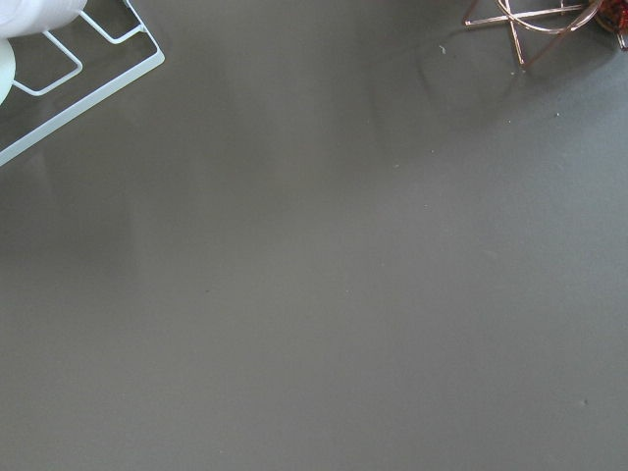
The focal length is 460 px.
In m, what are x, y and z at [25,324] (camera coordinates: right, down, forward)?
(-0.222, 0.066, 0.349)

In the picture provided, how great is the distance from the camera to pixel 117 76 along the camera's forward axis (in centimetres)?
36.5

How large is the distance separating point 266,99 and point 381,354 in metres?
0.222

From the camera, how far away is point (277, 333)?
0.353 m

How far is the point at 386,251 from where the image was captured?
360mm

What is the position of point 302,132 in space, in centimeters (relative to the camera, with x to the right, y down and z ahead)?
(-0.9, -8.5, 36.7)

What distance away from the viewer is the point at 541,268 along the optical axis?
0.362 m

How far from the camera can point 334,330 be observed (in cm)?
35.4

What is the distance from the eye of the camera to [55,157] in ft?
1.182

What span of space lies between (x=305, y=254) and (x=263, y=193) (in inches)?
2.31

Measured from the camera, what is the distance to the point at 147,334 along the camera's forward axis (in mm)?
351

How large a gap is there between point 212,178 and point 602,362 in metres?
0.340

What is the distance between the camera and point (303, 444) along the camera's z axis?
34.7cm

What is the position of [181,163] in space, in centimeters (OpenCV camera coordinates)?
(-10.6, -5.9, 36.2)

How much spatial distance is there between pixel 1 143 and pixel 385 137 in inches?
11.99

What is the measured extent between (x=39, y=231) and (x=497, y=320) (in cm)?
36.4

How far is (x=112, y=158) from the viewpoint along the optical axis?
36.1 centimetres

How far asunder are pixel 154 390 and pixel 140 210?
5.46 inches
